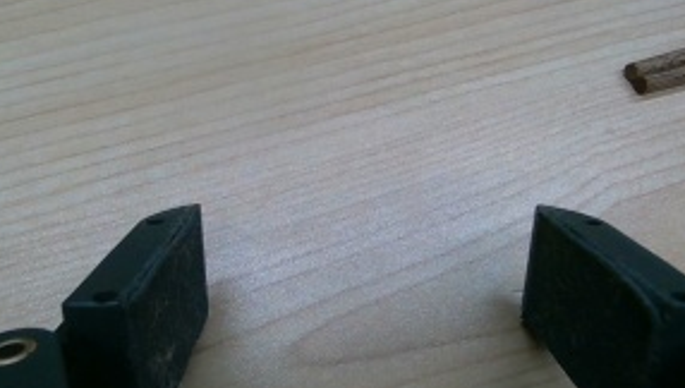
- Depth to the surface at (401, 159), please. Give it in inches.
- about 5.0 inches
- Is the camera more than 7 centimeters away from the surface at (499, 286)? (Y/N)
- Y
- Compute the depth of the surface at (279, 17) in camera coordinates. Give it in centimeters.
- about 14.9 centimeters
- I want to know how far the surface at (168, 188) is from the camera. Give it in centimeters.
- about 11.9 centimeters
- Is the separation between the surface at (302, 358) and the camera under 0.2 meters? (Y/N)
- Y
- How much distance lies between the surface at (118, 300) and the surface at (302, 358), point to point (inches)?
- about 1.9 inches
